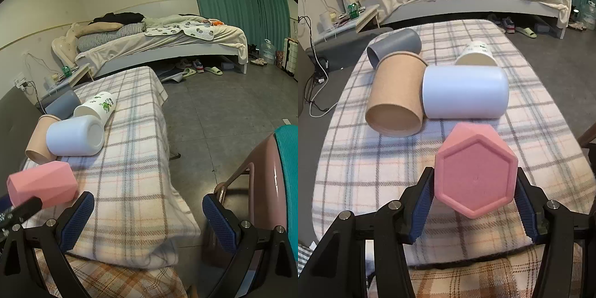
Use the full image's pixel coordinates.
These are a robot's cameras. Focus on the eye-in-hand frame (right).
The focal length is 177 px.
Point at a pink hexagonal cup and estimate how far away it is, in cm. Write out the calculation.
Pixel: (476, 174)
Edges: (434, 166), (516, 175)
Apparent size = √((516 - 434)² + (175 - 166)²) = 82 px
Physical size ≈ 4.7 cm
Depth = focal length · physical size / apparent size = 177 · 4.7 / 82 = 10.1 cm
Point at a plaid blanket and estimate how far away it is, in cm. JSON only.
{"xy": [393, 159], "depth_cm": 20.9}
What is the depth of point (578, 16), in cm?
220.1
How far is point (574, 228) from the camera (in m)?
0.059
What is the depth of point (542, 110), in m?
0.260
